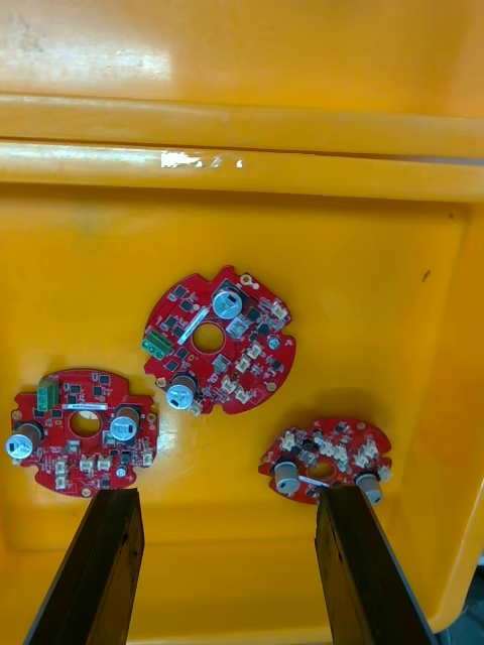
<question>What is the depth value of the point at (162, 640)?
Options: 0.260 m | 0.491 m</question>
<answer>0.260 m</answer>
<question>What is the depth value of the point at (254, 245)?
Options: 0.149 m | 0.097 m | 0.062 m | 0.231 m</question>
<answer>0.231 m</answer>
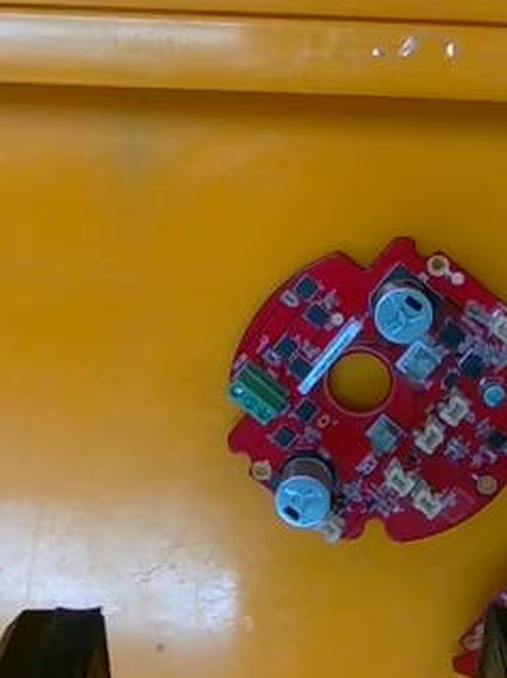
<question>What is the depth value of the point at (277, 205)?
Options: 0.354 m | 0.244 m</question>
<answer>0.244 m</answer>
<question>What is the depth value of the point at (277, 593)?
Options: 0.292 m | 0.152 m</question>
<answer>0.292 m</answer>
